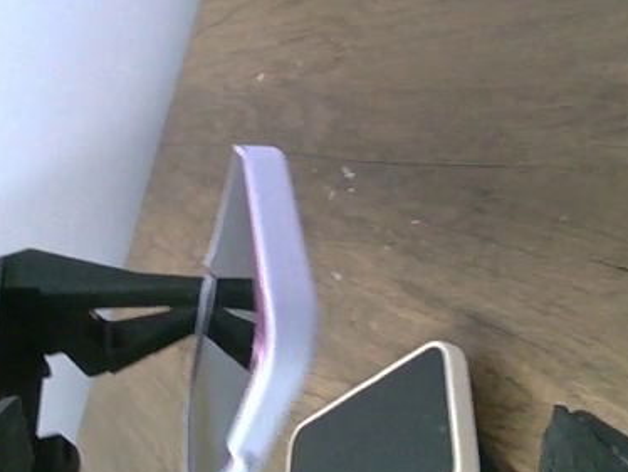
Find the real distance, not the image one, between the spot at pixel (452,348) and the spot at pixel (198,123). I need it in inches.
About 17.5 inches
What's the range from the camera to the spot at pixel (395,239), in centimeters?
About 39.1 centimeters
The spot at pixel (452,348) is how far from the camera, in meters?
About 0.312 meters
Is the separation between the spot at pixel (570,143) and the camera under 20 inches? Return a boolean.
True
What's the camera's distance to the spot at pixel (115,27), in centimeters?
About 77.2 centimeters
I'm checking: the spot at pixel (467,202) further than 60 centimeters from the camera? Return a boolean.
False
